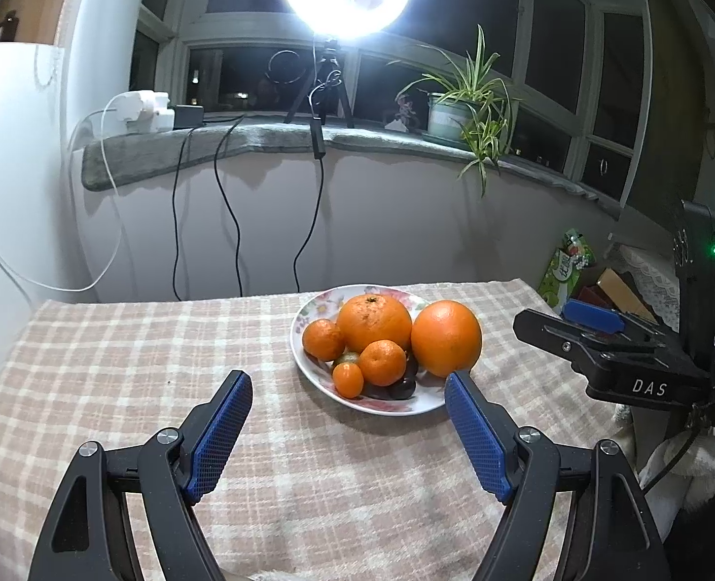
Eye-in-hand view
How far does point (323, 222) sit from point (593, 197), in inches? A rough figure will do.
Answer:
32 inches
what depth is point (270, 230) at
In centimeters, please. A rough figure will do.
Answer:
51 centimeters
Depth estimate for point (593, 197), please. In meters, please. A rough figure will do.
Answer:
0.69 meters
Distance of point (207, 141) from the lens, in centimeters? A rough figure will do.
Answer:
38 centimeters
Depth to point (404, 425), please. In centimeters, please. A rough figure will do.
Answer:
24 centimeters
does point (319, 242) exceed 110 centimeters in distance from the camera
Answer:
No
